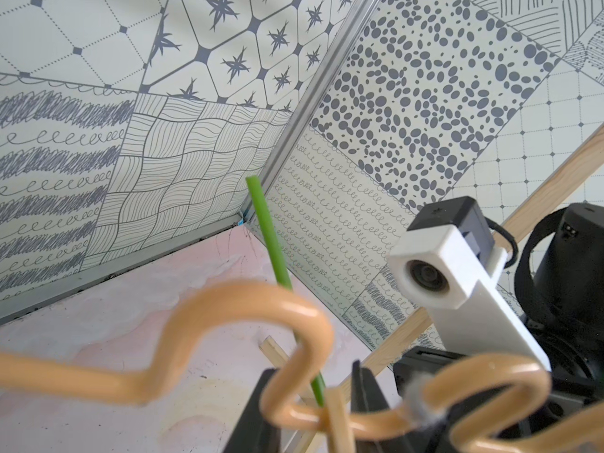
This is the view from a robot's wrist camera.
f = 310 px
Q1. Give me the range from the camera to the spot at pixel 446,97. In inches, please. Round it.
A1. 22 inches

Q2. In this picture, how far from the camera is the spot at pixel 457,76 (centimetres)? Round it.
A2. 55 centimetres

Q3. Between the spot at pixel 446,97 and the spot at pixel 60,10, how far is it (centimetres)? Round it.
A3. 57 centimetres

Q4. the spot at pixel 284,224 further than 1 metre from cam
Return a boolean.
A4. false

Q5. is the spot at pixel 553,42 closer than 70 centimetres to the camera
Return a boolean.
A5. true

